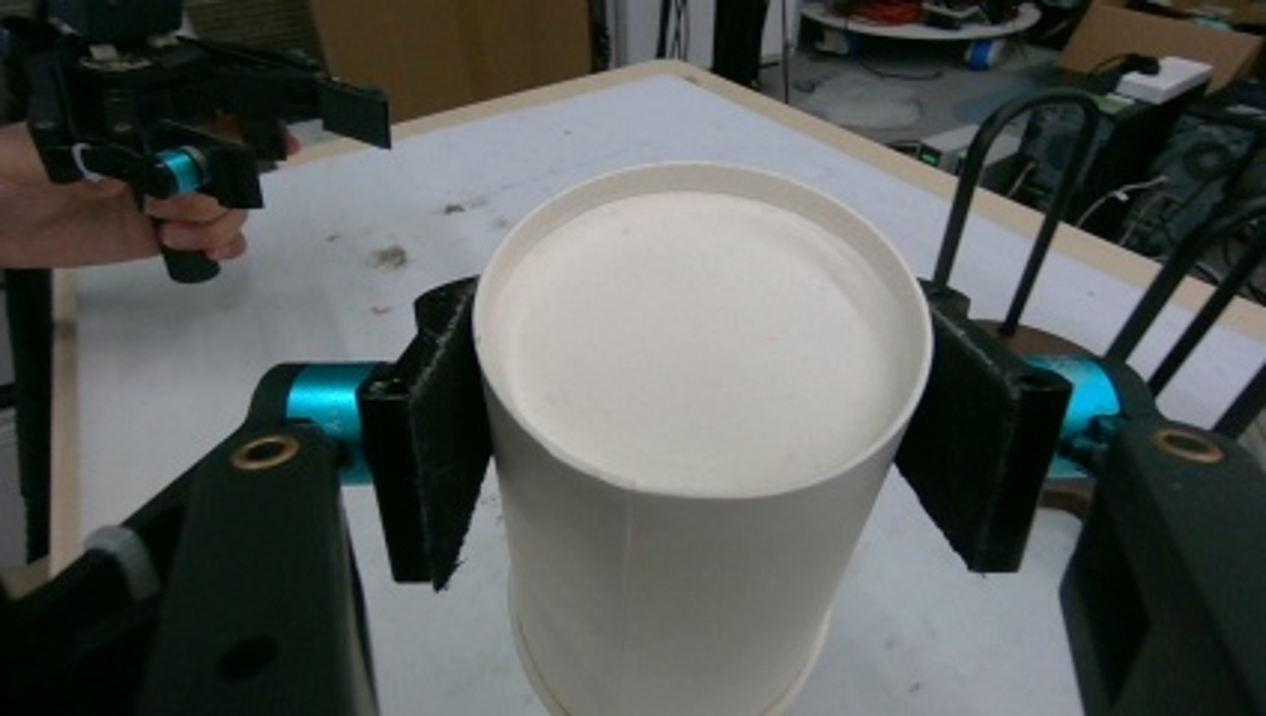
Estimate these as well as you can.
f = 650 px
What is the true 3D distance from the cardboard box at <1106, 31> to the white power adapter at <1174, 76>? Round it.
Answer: Straight line: 41in.
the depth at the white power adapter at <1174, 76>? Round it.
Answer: Roughly 54in from the viewpoint.
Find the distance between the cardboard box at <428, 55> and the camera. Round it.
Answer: 66in.
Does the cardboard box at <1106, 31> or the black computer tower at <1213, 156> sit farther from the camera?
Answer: That's the cardboard box.
